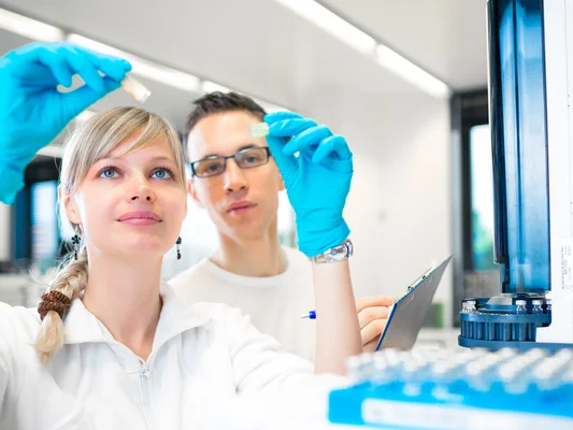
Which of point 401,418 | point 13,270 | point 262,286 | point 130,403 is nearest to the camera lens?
point 401,418

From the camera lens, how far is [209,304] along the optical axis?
126 cm

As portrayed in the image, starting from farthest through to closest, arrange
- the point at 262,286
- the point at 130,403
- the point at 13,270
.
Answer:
the point at 13,270
the point at 262,286
the point at 130,403

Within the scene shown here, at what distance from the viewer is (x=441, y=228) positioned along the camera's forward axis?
186 inches

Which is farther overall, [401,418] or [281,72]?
[281,72]

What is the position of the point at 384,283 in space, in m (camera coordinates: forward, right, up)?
(4.88, 0.84, -0.59)

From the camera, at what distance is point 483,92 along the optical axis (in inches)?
186

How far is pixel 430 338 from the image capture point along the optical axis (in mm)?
3803

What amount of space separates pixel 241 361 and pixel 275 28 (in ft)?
9.09

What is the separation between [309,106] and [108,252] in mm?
4110

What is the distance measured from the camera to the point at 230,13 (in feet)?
10.7

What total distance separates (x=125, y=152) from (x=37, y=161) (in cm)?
552

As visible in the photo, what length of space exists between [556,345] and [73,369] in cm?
77

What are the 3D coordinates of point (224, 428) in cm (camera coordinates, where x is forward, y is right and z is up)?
(49, -5, -18)

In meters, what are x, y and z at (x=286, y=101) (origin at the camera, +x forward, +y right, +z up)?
(4.97, 0.00, 0.99)

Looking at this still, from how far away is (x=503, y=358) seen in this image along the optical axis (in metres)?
0.52

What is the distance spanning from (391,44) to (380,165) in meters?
1.35

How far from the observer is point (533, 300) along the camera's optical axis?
0.80 metres

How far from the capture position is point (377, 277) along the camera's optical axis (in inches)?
193

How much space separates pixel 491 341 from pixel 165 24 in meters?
3.00

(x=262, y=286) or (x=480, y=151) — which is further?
(x=480, y=151)

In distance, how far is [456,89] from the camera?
4.79m
